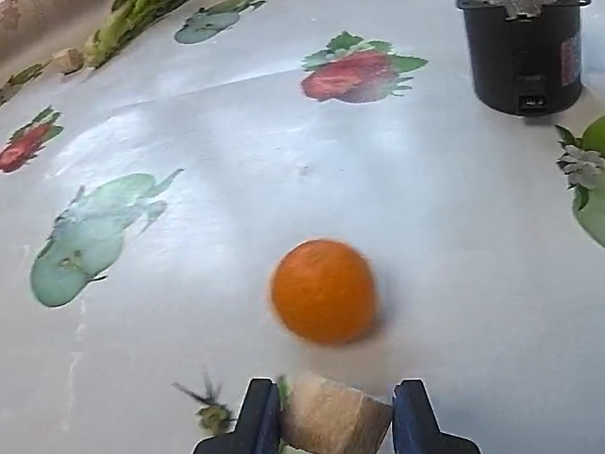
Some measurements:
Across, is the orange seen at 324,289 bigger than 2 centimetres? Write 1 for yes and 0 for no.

1

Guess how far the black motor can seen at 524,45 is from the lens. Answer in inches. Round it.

~8 inches.

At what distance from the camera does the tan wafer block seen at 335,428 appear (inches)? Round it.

~4 inches.

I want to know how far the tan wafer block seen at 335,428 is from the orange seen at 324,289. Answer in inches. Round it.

~2 inches.

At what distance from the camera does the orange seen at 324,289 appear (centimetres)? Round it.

~16 centimetres.

